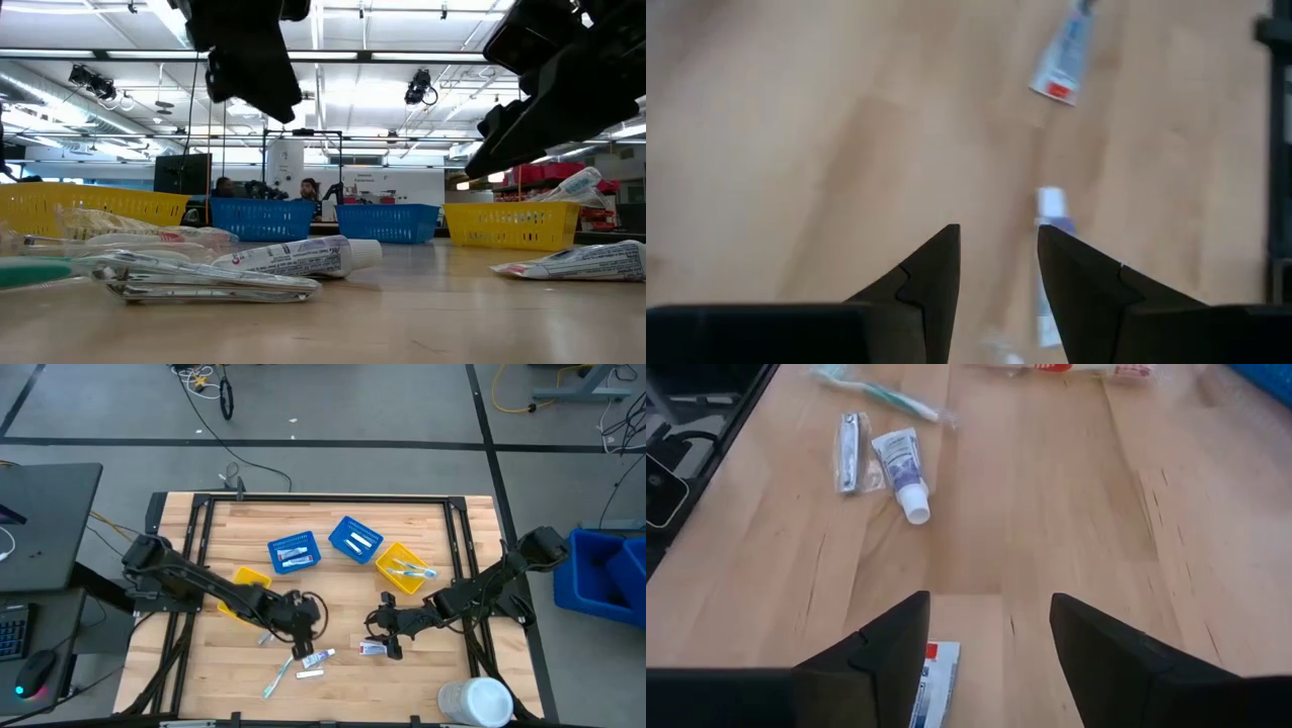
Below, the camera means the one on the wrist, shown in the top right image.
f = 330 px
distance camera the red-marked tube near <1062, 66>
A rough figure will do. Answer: Approximately 258 millimeters
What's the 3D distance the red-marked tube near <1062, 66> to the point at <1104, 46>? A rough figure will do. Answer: Approximately 55 millimeters
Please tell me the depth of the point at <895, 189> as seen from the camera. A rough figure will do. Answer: Approximately 221 millimeters
